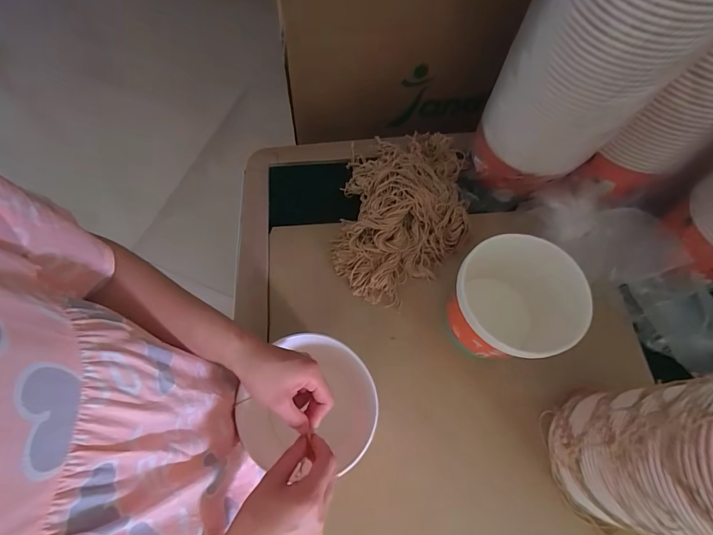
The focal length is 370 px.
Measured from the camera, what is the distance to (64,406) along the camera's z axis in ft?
0.699

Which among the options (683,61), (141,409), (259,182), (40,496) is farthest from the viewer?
(259,182)

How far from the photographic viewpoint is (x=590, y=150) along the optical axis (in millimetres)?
516

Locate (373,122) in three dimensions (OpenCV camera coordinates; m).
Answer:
(0.039, -0.332, 0.841)

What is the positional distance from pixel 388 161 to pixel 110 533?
58.6 centimetres

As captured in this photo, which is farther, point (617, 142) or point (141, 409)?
point (617, 142)

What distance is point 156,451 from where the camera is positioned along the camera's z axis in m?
0.271

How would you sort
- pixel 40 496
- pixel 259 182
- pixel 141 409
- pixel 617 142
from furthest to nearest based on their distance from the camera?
pixel 259 182 > pixel 617 142 > pixel 141 409 > pixel 40 496

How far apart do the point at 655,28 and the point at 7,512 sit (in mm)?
573

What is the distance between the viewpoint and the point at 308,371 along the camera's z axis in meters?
0.373

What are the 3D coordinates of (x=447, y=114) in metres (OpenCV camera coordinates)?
(0.204, -0.347, 0.840)

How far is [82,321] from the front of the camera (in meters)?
0.243

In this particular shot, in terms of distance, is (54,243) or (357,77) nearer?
(54,243)

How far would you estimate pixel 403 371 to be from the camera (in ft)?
1.965

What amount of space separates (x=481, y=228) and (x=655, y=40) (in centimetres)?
34.7

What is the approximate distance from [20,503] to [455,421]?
1.732 ft

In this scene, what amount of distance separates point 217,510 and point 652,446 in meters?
0.425

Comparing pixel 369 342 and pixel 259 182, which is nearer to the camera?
pixel 369 342

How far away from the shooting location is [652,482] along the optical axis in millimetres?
371

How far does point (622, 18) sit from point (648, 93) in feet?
0.373

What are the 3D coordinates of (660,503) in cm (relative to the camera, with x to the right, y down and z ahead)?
(28.8, 22.4, 36.6)

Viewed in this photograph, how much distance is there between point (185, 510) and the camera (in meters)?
0.301

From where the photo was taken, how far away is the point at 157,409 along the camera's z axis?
27.7 centimetres
